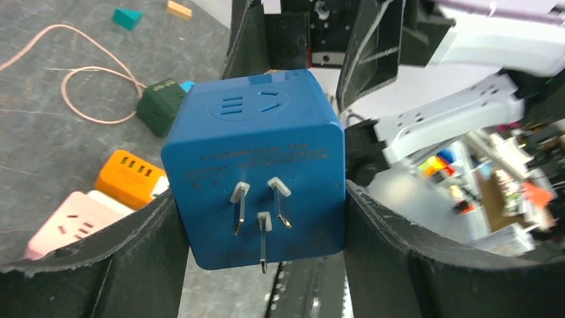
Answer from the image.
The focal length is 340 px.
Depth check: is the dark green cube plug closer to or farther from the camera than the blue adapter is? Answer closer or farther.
Farther
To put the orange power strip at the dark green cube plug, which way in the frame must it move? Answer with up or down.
Up
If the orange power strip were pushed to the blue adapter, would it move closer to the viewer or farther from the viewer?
Closer
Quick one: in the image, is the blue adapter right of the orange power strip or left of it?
Right
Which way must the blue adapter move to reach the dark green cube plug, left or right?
Left
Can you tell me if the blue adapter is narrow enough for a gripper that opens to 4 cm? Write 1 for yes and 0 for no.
0
